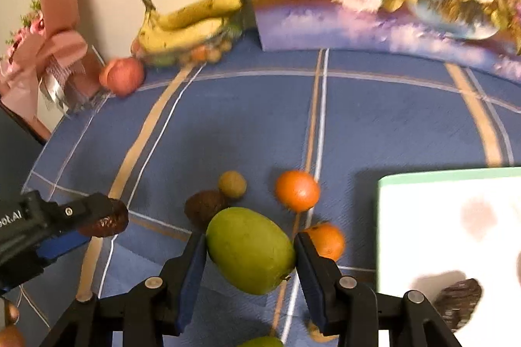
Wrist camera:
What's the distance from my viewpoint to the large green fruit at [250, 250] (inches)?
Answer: 3.9 inches from the camera.
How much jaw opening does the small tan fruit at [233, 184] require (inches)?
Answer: Best guess: 1.1 inches.
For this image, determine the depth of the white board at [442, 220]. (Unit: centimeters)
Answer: Its depth is about 14.8 centimeters.
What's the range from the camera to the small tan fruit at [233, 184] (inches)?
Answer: About 8.2 inches from the camera.
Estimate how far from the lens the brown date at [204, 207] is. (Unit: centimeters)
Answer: Estimated at 19.6 centimeters.
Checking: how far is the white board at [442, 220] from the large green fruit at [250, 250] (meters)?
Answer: That's roughly 0.171 meters.
